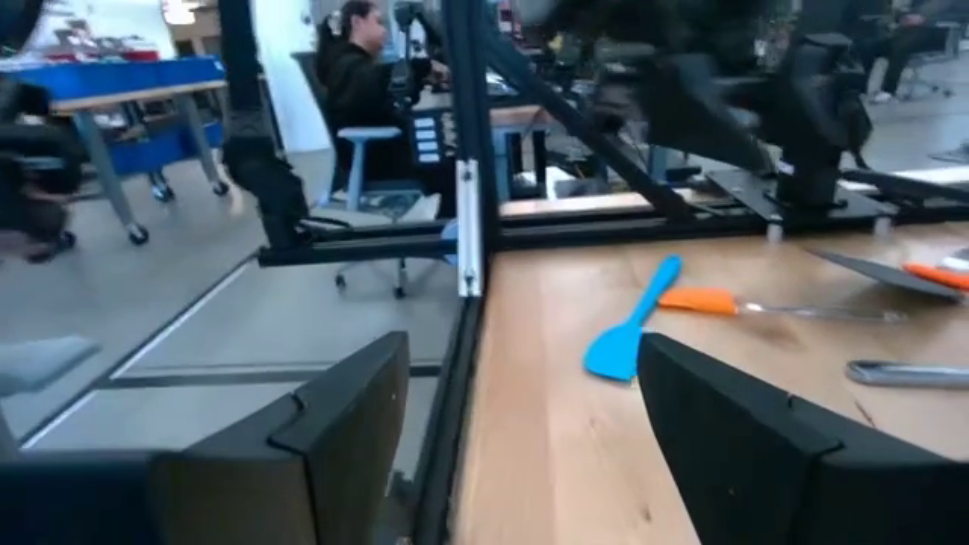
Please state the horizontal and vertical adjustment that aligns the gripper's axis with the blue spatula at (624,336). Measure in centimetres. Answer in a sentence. It's 9.8 cm right and 12.6 cm down in the gripper's frame.
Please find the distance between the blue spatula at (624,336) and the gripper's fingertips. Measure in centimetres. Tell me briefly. Roughly 28.8 cm.
